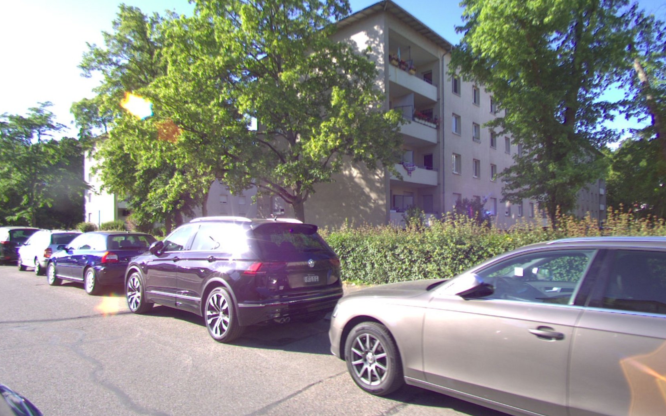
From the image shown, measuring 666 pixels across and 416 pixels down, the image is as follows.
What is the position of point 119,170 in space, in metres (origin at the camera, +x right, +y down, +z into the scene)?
(-14.18, -2.38, 27.03)

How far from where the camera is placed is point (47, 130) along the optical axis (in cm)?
3976

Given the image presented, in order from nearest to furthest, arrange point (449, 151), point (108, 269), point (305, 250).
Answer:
point (305, 250) → point (108, 269) → point (449, 151)

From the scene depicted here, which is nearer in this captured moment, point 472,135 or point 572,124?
point 572,124

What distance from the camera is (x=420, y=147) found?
89.2 feet

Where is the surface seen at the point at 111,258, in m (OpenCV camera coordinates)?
(-4.85, 1.09, 8.89)

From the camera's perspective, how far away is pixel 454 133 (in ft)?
91.4

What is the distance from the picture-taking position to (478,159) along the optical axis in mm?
30804

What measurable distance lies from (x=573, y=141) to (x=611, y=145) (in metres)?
1.31

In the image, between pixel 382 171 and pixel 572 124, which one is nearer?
pixel 572 124

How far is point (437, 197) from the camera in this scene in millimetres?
26192

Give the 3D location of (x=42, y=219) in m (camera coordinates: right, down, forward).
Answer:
(-42.28, 1.74, 59.59)

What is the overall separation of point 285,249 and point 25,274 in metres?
11.8

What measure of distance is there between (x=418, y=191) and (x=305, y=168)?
1131cm

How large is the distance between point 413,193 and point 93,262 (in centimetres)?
2119

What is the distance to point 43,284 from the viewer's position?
10.3 metres

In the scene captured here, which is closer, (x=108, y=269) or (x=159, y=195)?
(x=108, y=269)

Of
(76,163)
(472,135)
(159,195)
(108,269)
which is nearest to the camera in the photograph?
(108,269)

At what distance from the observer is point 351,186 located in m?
23.3

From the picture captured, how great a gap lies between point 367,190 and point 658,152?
14004mm

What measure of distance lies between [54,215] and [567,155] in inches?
2769

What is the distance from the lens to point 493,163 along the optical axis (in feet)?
107

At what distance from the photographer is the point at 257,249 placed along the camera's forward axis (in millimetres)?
4980
